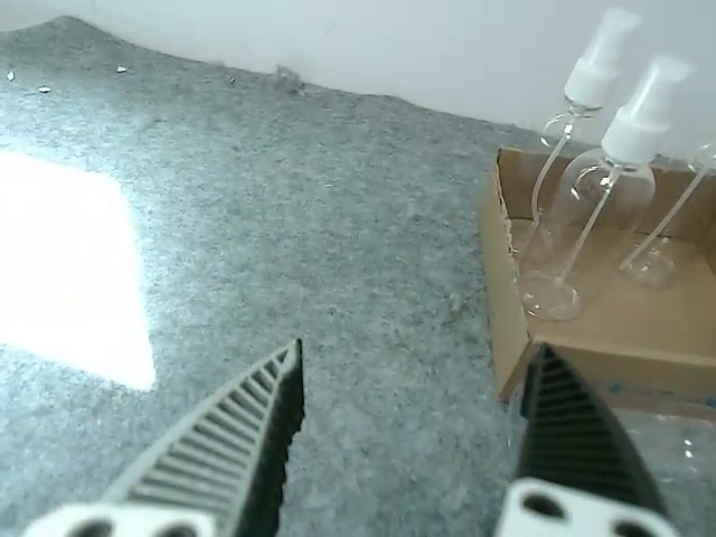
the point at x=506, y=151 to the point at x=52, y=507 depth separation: 0.117 meters
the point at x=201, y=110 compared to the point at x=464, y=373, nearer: the point at x=464, y=373
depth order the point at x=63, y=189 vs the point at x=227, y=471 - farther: the point at x=63, y=189
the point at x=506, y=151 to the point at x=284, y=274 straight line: 0.160 meters
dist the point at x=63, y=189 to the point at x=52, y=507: 0.220 meters
